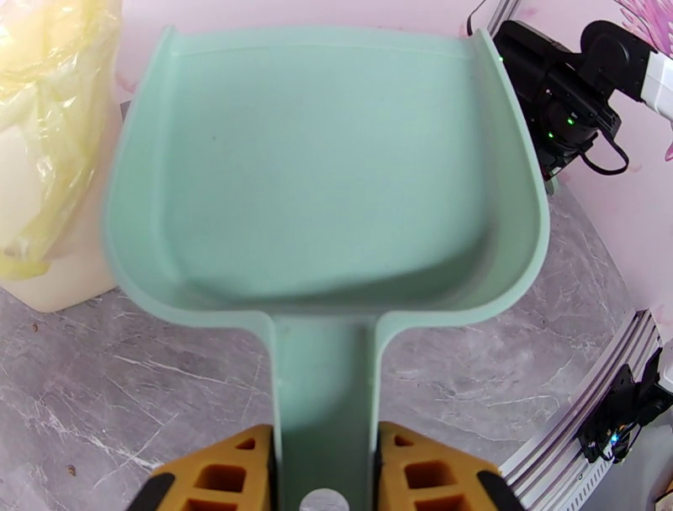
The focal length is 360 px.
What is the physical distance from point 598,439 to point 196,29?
0.857 m

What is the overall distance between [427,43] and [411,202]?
0.222 ft

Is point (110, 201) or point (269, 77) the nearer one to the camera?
point (110, 201)

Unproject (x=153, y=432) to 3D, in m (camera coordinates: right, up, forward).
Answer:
(-0.168, -0.163, 0.278)

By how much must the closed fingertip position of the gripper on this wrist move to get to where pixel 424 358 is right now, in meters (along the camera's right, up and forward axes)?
(0.104, -0.057, 0.280)

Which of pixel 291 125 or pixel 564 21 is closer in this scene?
pixel 291 125

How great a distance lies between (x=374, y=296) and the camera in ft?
0.371

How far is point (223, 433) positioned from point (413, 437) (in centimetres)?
27.4

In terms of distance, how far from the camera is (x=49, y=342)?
28.5cm

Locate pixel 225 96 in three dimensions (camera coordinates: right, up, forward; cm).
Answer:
(-3.7, 5.9, 11.2)

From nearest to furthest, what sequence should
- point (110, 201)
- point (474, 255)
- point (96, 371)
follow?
point (110, 201), point (474, 255), point (96, 371)

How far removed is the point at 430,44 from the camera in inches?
4.50

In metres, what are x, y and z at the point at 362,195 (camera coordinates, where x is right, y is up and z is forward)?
(0.011, 0.022, 0.113)

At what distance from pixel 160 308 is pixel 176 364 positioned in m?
0.276

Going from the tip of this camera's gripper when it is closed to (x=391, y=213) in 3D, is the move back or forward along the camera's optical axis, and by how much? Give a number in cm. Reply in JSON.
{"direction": "forward", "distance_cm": 2.2}

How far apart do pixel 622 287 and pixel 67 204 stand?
0.839 meters

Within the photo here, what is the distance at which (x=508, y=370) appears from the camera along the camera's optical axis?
15.04 inches

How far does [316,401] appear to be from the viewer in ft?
0.241

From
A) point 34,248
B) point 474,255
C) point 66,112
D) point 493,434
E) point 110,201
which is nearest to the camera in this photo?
point 110,201

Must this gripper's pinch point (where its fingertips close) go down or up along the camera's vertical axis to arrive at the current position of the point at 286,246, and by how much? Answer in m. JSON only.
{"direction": "up", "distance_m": 0.053}

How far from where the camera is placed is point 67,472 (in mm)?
227

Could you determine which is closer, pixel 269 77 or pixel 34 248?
pixel 269 77

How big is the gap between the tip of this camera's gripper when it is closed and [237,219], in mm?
74

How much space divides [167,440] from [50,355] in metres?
0.165

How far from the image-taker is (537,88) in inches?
9.22

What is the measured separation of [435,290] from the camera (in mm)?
112

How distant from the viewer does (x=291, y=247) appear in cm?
11.3
